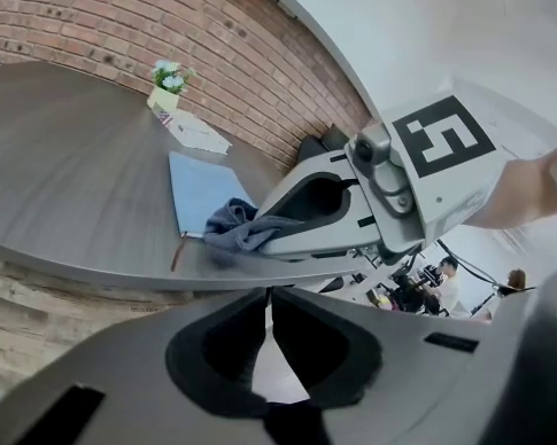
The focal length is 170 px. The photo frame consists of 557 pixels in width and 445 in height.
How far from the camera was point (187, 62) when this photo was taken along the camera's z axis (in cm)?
48.7

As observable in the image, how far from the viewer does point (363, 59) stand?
650 mm

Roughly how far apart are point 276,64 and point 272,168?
1.728ft

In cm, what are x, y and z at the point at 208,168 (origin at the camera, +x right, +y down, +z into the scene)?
(-14.8, -11.5, 33.7)

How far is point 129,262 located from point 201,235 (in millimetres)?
87

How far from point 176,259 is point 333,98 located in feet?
3.883

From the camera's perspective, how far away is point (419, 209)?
3.26 inches

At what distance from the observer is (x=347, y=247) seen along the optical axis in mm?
123

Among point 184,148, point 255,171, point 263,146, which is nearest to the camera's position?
point 184,148

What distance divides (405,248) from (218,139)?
52.6 cm

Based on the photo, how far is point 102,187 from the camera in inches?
5.68

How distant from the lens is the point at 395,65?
0.729 meters

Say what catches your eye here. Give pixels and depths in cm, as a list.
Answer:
- dark blue cloth (231,218): 15.9 cm

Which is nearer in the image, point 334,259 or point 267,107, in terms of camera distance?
point 334,259

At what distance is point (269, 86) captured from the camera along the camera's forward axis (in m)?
0.713

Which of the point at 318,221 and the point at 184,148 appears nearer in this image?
the point at 318,221

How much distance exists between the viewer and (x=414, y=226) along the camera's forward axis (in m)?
0.103

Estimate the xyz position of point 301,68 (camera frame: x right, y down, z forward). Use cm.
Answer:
(13.5, -79.6, 69.9)
